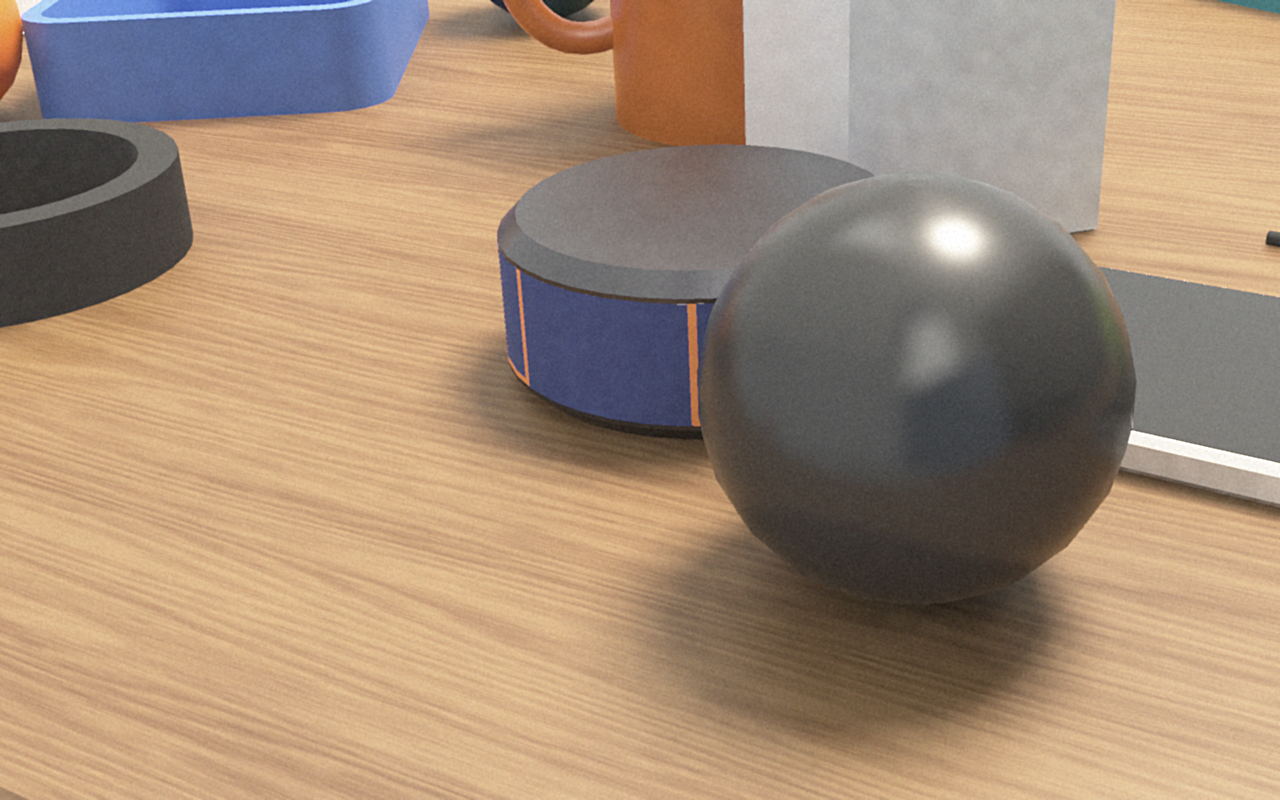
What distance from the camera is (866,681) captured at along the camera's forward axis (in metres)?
0.239

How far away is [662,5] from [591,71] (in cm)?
10.2

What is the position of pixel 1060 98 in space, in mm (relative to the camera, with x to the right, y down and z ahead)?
(100, -72, 383)

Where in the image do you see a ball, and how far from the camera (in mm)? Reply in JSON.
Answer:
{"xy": [916, 388], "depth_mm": 218}

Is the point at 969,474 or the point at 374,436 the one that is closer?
the point at 969,474

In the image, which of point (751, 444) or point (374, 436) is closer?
point (751, 444)

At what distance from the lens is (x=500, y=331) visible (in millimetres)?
363

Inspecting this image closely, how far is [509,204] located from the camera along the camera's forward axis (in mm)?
441

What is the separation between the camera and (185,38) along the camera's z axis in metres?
0.522

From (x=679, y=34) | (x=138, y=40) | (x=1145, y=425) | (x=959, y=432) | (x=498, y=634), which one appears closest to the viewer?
(x=959, y=432)

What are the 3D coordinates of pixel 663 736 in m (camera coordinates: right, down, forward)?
(0.003, 0.048, 0.230)

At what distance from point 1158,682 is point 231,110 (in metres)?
0.389

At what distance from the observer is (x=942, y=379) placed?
8.56 inches

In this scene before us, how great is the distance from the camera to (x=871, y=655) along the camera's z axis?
24.5cm

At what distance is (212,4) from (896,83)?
15.28 inches

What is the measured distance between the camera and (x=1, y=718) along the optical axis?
0.241 m

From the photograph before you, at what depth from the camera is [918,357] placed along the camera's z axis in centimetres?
21.8
